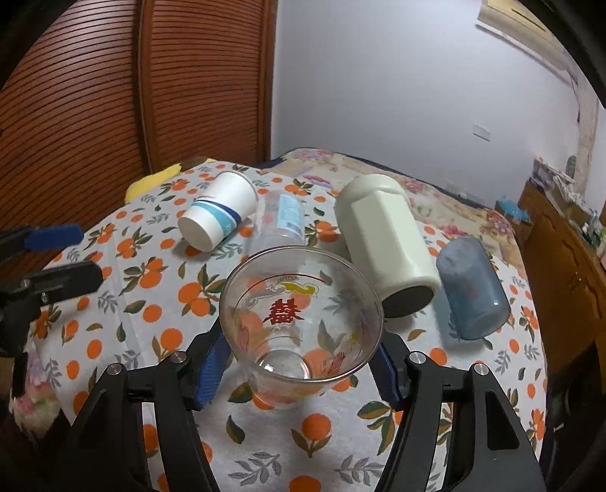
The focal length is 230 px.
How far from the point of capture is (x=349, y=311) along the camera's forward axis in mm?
107

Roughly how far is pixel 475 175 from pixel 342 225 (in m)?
2.071

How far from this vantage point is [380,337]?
8.0 centimetres

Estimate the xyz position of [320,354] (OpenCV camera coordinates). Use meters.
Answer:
(0.014, 0.061, 0.127)

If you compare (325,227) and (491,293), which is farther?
(325,227)

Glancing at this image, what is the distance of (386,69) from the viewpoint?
53.89 inches

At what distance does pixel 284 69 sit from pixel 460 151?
1.757 metres

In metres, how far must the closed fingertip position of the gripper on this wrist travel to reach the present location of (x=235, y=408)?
0.088

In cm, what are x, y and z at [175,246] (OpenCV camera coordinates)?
(-14.5, -0.5, 25.3)

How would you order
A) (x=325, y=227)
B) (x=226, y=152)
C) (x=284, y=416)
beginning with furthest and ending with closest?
(x=226, y=152) → (x=325, y=227) → (x=284, y=416)

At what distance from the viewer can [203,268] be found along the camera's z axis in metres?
0.233

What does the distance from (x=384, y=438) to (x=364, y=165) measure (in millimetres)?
1323

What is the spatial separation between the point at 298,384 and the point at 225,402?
109mm

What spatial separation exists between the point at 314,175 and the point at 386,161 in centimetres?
119.9

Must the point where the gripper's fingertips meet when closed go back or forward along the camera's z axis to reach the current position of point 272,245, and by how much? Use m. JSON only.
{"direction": "forward", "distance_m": 0.079}

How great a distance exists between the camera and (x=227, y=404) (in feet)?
0.444

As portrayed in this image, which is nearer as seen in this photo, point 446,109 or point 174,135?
point 174,135

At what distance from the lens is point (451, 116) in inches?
53.02

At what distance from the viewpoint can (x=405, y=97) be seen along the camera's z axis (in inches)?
57.10

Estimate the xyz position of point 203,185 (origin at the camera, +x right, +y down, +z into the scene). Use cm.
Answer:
(-16.3, -11.5, 37.5)

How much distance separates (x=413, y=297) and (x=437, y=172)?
2.032 metres

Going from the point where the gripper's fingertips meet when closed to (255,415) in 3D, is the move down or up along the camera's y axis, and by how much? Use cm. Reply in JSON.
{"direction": "down", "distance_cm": 7.9}

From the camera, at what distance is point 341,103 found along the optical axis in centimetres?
173.2

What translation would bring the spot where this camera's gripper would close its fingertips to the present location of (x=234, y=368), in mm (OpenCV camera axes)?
(-49, 54, 29)

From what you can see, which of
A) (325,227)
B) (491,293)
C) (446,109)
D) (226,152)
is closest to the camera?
(491,293)

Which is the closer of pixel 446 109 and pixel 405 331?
pixel 405 331

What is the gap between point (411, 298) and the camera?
172 millimetres
